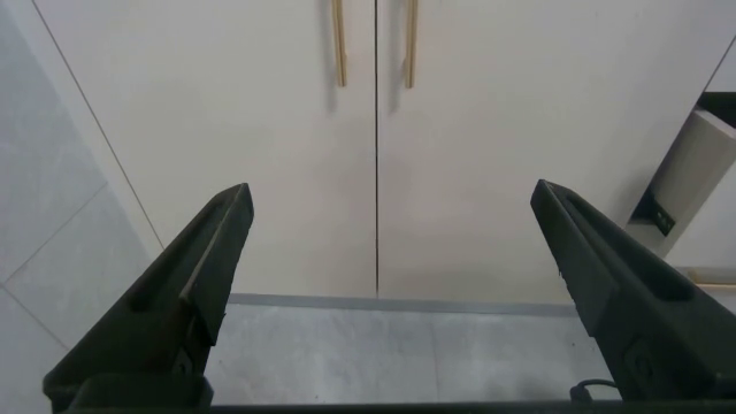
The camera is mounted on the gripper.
| farther from viewpoint the spot at column 634, row 148 vs the spot at column 512, row 228 | spot at column 512, row 228 |
| the spot at column 583, row 114 distance from viewpoint (cm) | 47.2 |
| proximity winner the spot at column 675, row 232 vs the spot at column 412, row 32 | spot at column 412, row 32 |
| the spot at column 528, row 114 distance to camera (cm) | 47.6 |
| the spot at column 320, row 150 distance from viewpoint (cm) | 52.5 |
